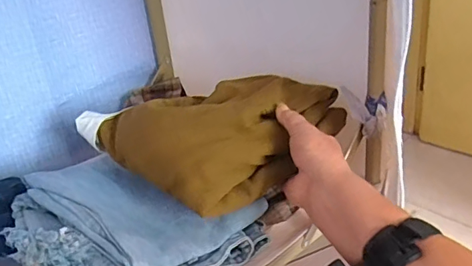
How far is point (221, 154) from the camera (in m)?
0.555
